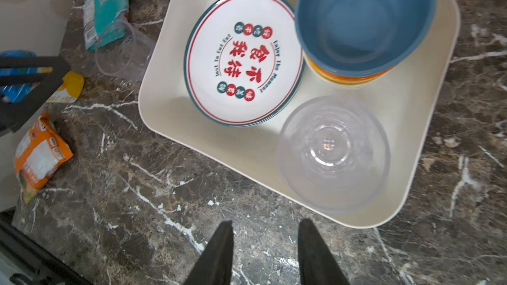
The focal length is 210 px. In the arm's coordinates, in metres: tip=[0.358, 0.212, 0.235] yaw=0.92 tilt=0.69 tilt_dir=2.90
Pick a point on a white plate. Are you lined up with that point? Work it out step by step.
White plate: at (244, 58)
Going straight down, the gripper lands at: (312, 173)
Gap right in the image ≈ -0.097 m
Gap up in the image ≈ 0.166 m
Image right, in the arm's axes = (cos(yaw), sin(yaw)) = (cos(0.92), sin(0.92)) = (0.606, 0.796)
Image up, in the arm's axes = (-sin(yaw), cos(yaw)) = (-0.796, 0.606)
Move = gap right × image right + gap up × image up = -0.097 × (0.606, 0.796) + 0.166 × (-0.796, 0.606) = (-0.191, 0.023) m
Target = tip + move = (0.358, 0.212) + (-0.191, 0.023) = (0.167, 0.235) m
Distance to move = √((-0.191)² + 0.023²) = 0.192 m
Lined up (within 0.02 m)? 0.192 ≥ 0.02, so no
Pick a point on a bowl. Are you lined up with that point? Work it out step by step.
Bowl: at (364, 10)
Going straight down, the gripper lands at: (312, 173)
Gap right in the image ≈ 0.069 m
Gap up in the image ≈ 0.168 m
Image right, in the arm's axes = (cos(yaw), sin(yaw)) = (cos(0.92), sin(0.92)) = (0.606, 0.796)
Image up, in the arm's axes = (-sin(yaw), cos(yaw)) = (-0.796, 0.606)
Move = gap right × image right + gap up × image up = 0.069 × (0.606, 0.796) + 0.168 × (-0.796, 0.606) = (-0.092, 0.157) m
Target = tip + move = (0.358, 0.212) + (-0.092, 0.157) = (0.266, 0.369) m
Distance to move = √((-0.092)² + 0.157²) = 0.182 m
Lined up (within 0.02 m)? 0.182 ≥ 0.02, so no
